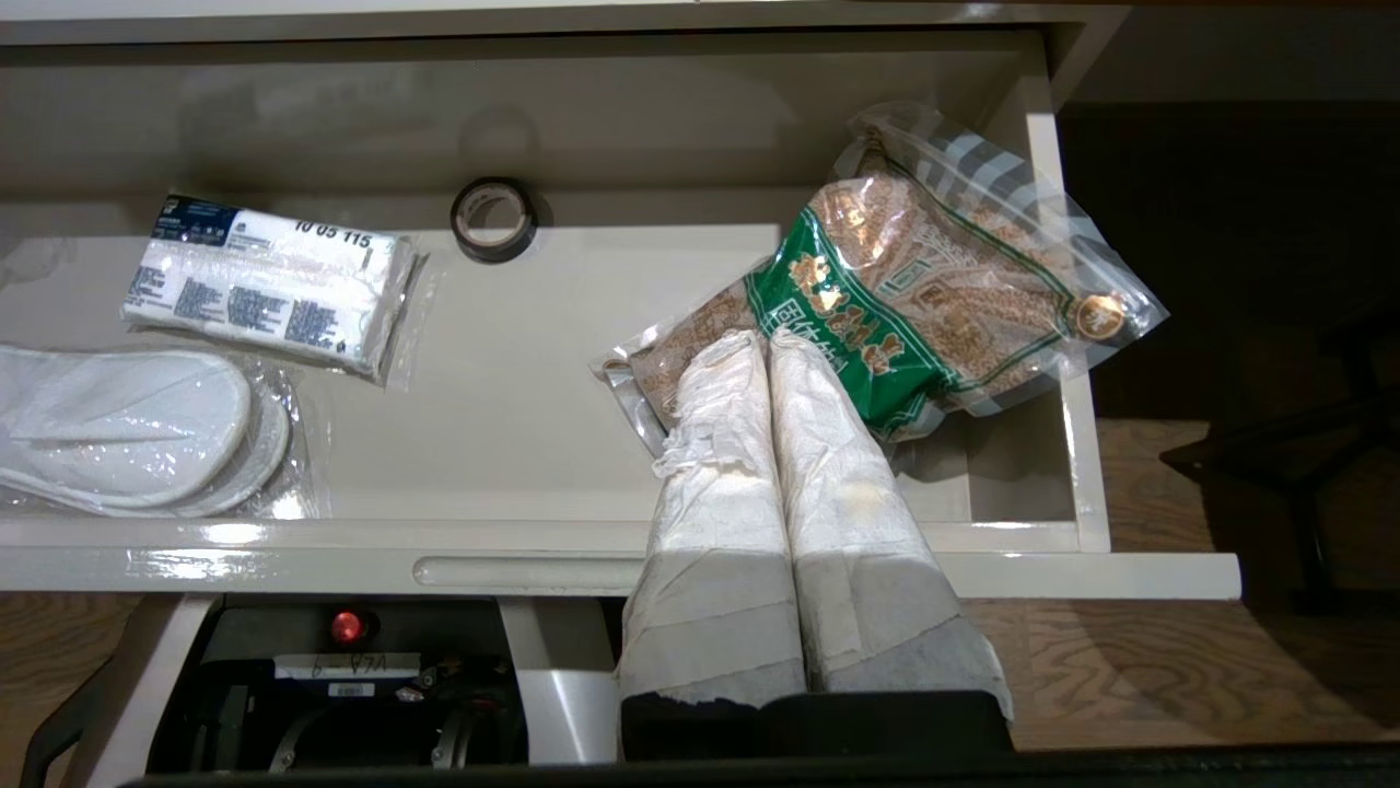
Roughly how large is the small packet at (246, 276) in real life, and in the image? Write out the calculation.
Actual size ≈ 19.3 cm
Edges: (144, 252), (401, 313)
Size in pixels = √((401 - 144)² + (313 - 252)²) = 264 px
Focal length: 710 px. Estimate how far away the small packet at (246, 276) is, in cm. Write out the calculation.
Distance = focal length × actual size / size in pixels = 710 × 19.3 / 264 = 51.9 cm
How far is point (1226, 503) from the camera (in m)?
0.861
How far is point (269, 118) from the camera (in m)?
0.444
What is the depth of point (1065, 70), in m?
0.383
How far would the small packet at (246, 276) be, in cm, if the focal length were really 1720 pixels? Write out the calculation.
Distance = focal length × actual size / size in pixels = 1720 × 19.3 / 264 = 125.7 cm
